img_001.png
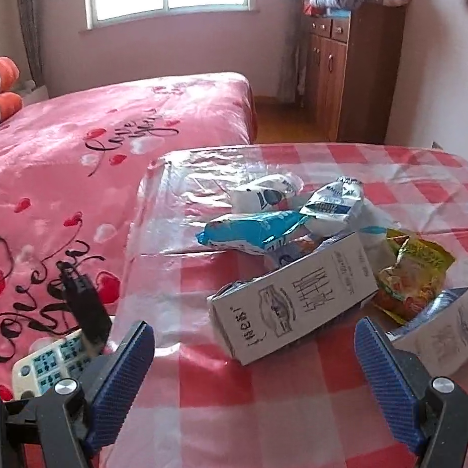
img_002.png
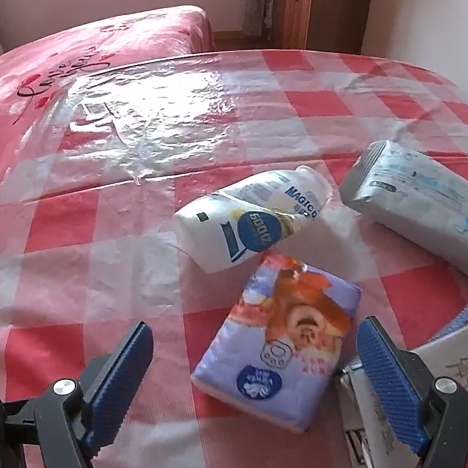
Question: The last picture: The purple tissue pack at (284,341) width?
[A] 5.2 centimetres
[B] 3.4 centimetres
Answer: A

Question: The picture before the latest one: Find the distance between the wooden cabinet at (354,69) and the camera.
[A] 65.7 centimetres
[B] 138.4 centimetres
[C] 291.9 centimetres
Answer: B

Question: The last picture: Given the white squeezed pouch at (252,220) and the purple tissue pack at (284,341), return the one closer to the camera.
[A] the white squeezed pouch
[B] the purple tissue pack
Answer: B

